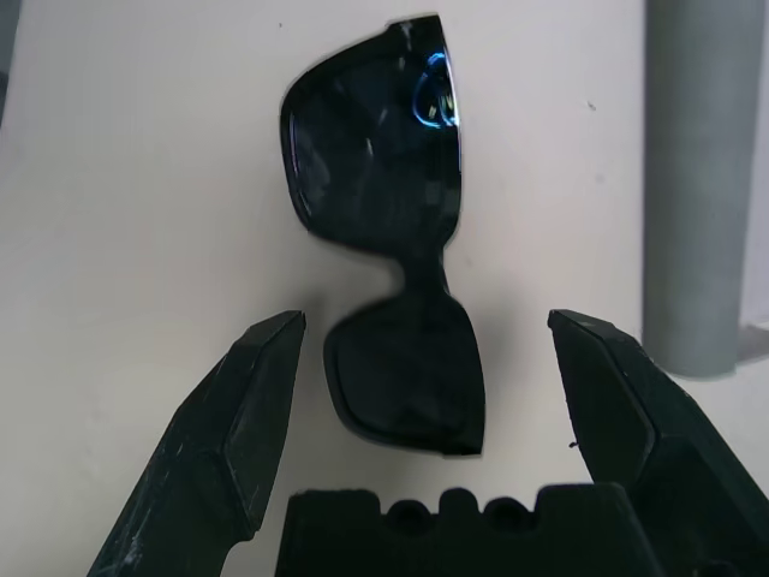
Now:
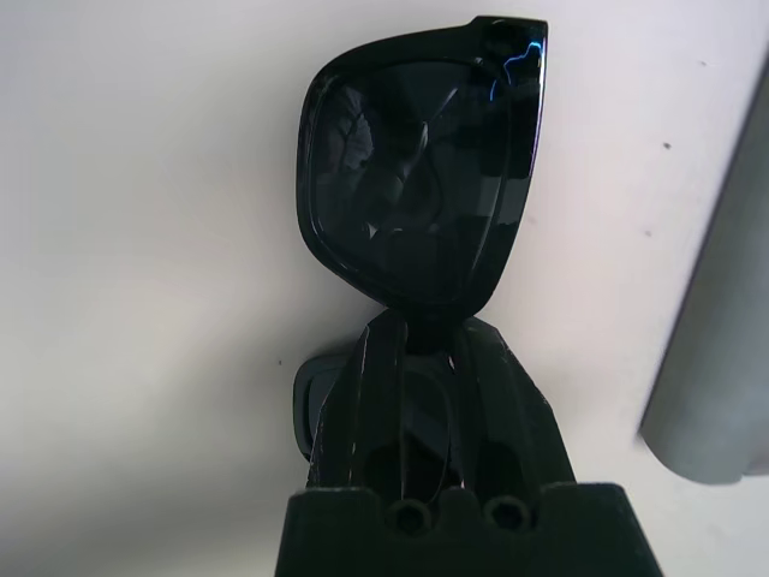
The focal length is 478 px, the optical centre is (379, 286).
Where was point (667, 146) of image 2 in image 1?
[591, 106]
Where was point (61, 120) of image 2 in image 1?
[136, 174]
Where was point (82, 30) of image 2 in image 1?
[146, 105]
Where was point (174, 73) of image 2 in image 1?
[214, 123]
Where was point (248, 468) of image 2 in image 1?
[316, 452]
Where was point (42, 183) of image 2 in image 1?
[125, 226]
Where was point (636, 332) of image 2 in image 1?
[614, 264]
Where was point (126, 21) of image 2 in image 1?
[176, 91]
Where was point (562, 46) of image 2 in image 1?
[493, 48]
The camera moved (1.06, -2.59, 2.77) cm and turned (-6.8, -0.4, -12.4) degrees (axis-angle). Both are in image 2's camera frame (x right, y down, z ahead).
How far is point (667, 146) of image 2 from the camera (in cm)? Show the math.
In image 1: (591, 106)
Lens distortion: small
Corrected for the turn = (591, 106) rotated by (6.8, 0.4, 12.4) degrees = (647, 92)
Disparity in y = 92 - 146 = -54 px
Pixels from centre = 92 - 286 = -194 px
Depth = (focal length · move down - pixels from centre · move ahead) / disparity = (478 · (-2.59) - (-194) · 2.77) / (-54) = (-1238.02 - (-537.38)) / (-54) = -700.64 / (-54) = 13.0 cm
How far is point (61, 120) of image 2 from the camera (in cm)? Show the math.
In image 1: (136, 174)
Lens distortion: small
Corrected for the turn = (136, 174) rotated by (6.8, 0.4, 12.4) degrees = (167, 61)
Disparity in x = 167 - 61 = 106 px
Pixels from centre = 167 - 379 = -212 px
Depth = (focal length · move right - pixels from centre · move ahead) / disparity = (478 · 1.06 - (-212) · 2.77) / 106 = (506.68 - (-587.24)) / 106 = 1093.92 / 106 = 10.3 cm
